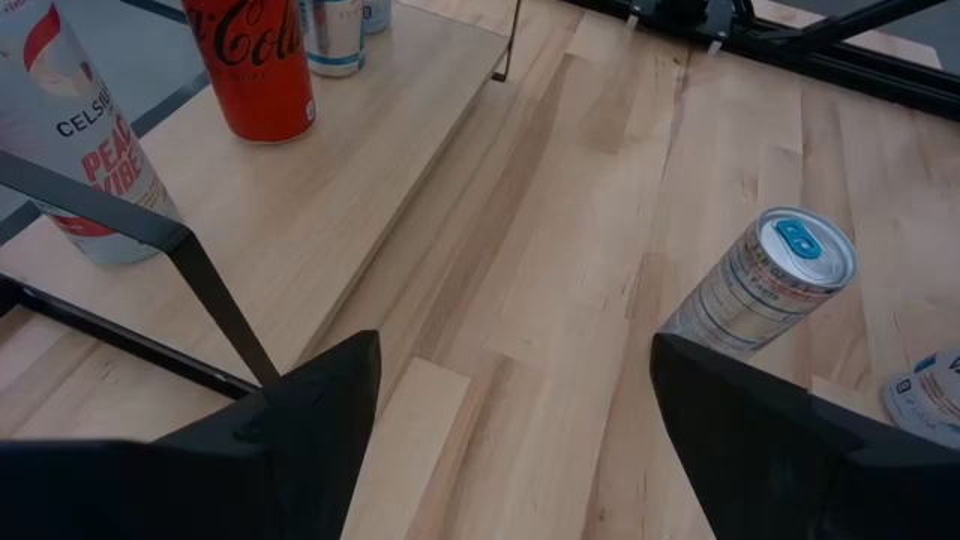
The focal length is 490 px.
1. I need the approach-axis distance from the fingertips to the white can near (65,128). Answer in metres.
0.129 metres.
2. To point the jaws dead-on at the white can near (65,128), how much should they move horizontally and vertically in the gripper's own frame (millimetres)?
Left by 199 millimetres and up by 44 millimetres.
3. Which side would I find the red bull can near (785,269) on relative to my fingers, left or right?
Right.
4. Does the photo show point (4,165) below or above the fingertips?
Above.
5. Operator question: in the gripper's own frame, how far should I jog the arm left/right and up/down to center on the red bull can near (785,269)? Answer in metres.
Right by 0.139 metres and down by 0.023 metres.
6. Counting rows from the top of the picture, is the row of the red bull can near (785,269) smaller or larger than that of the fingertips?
Smaller.
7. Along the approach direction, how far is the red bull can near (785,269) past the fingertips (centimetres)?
13.0 centimetres.
